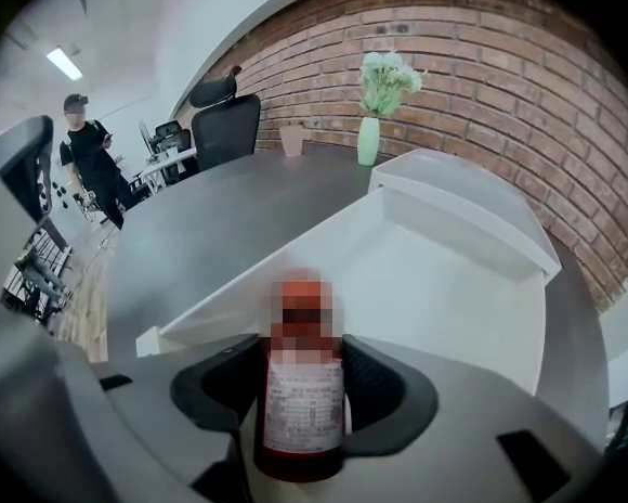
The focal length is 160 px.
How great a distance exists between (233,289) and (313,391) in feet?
0.241

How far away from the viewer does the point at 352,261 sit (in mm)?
149

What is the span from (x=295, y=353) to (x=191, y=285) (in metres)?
0.156

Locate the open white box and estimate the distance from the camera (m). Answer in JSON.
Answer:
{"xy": [437, 271], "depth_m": 0.138}

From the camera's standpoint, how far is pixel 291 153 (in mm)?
530

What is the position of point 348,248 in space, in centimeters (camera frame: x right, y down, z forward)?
(3.2, -0.3, 15.0)

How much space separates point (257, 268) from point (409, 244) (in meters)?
0.158

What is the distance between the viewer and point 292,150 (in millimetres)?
523

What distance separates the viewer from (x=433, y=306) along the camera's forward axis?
4.53 inches

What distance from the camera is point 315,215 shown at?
0.248 meters

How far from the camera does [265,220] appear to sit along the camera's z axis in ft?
0.796

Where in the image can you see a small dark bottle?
(301, 413)

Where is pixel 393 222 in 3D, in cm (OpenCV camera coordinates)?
(9.2, -3.3, 17.9)

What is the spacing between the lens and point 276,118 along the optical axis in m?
0.769

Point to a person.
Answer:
(91, 154)

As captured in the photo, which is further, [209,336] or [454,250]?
[454,250]

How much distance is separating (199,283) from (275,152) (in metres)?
0.626

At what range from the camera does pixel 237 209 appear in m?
0.274

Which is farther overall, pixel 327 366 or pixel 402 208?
pixel 402 208

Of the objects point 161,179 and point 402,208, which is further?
point 161,179
